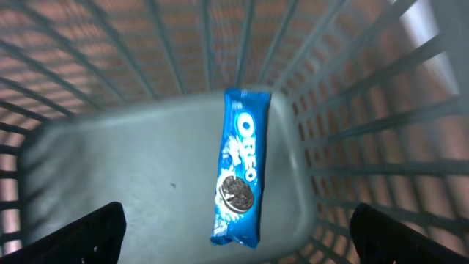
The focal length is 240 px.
Does the left half of the photo contain less or more of the grey basket at (100, 55) than the right half?
more
With col = 1 - int(2 * x / width), which index would the grey basket at (100, 55) get, column 1 or column 0?
column 1
